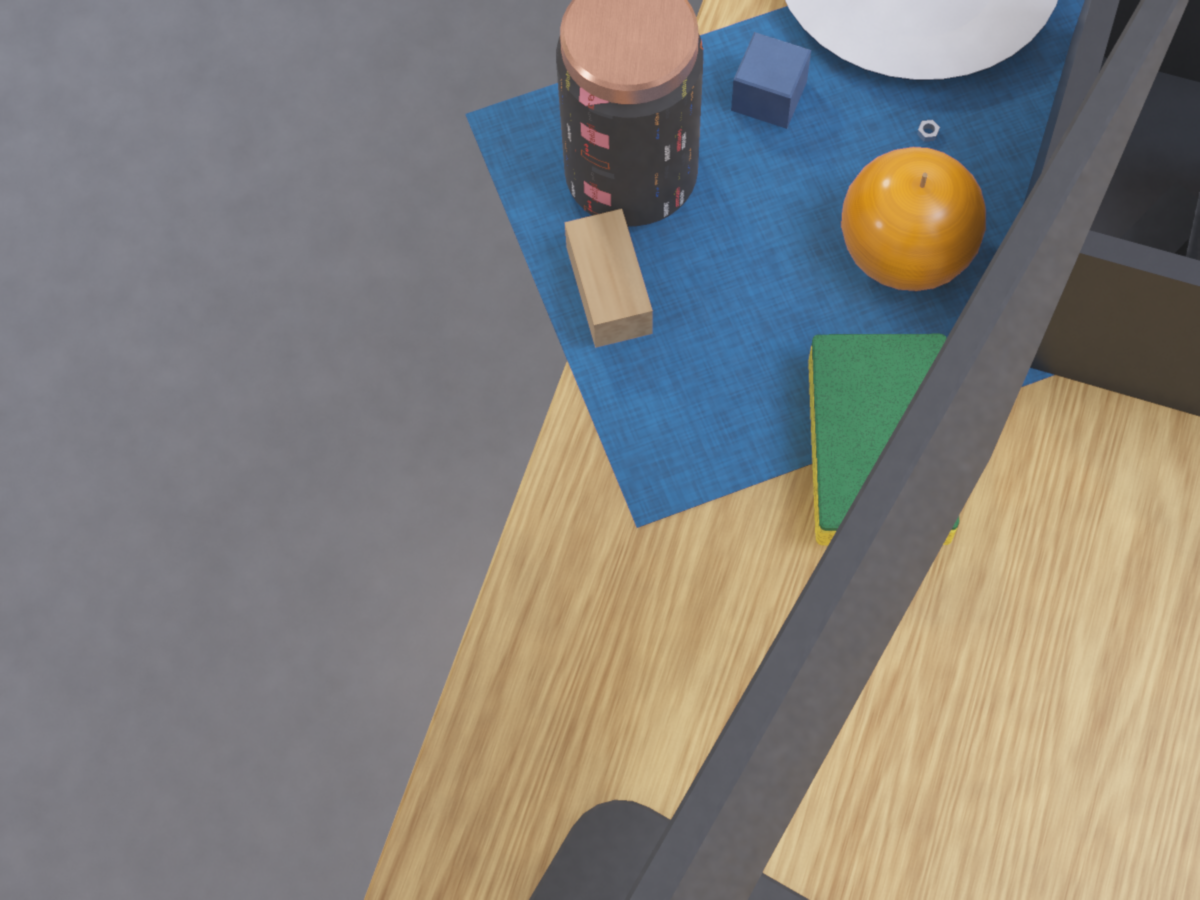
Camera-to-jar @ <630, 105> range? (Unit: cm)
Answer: Close to 89.7 cm.
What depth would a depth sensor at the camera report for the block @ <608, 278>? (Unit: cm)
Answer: Looks like 96.1 cm.
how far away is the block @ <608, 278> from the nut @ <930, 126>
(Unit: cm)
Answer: roughly 19.7 cm
